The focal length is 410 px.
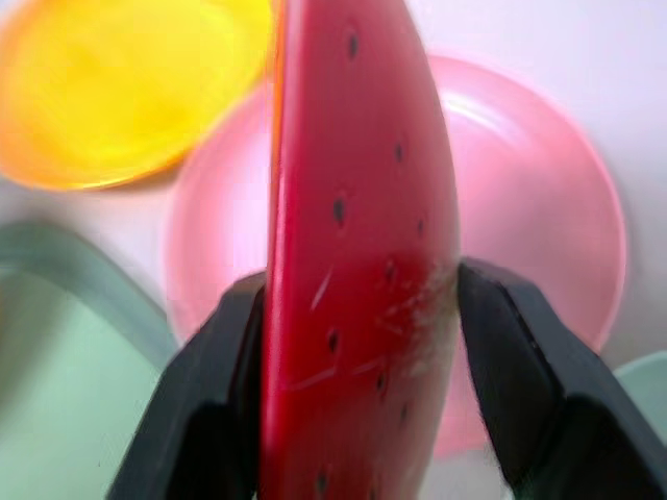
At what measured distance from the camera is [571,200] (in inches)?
7.60

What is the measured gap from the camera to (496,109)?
21.7cm

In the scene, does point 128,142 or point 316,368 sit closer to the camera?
point 316,368

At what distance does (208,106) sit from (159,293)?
0.120 meters

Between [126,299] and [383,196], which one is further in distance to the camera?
[126,299]

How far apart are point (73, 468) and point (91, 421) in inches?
0.80

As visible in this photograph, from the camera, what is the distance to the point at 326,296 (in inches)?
2.56

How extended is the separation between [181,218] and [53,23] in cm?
19.7

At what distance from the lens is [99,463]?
0.606 feet

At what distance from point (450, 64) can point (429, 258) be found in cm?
17.6

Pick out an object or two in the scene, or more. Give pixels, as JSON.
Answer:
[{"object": "wedge", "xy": [354, 261]}]

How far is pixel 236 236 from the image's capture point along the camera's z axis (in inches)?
8.49

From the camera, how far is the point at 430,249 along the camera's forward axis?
3.59 inches

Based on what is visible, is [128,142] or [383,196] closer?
[383,196]

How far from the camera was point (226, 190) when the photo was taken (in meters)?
0.224

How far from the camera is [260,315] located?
0.071 meters

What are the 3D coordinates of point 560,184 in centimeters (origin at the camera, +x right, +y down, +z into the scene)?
(11.2, -3.1, 19.7)

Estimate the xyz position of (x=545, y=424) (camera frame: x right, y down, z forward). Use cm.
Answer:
(3.3, 2.7, 6.2)
